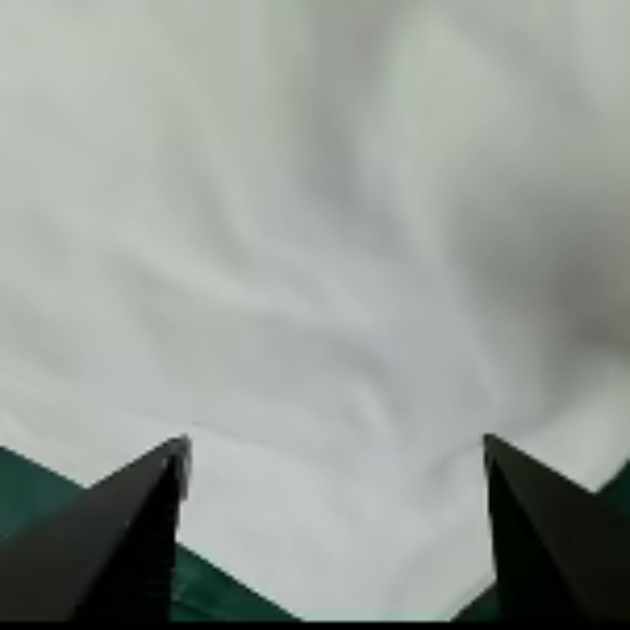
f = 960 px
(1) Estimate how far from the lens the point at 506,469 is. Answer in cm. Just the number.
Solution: 16.0
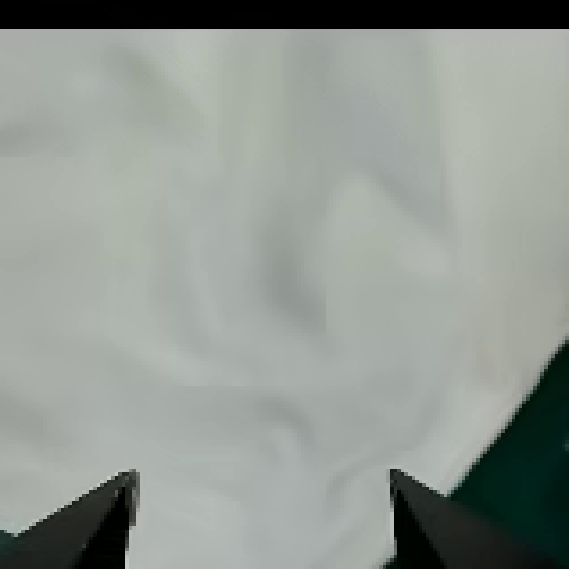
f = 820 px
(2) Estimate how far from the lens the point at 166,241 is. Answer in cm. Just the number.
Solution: 28.3
